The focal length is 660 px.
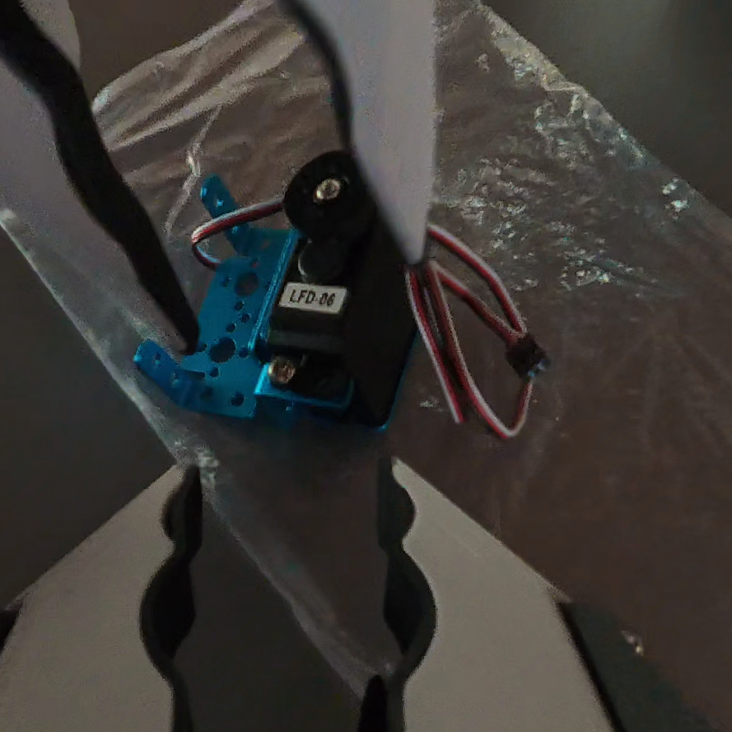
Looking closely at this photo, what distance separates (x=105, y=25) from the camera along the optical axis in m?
0.262

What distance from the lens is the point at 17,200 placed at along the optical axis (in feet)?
0.375

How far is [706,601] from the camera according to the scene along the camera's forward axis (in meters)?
0.168

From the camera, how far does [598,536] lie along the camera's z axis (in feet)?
0.577

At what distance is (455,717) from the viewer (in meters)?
0.070

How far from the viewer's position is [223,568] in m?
0.166

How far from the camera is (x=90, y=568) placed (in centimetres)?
9.1

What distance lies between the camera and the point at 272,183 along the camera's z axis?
23.0 centimetres
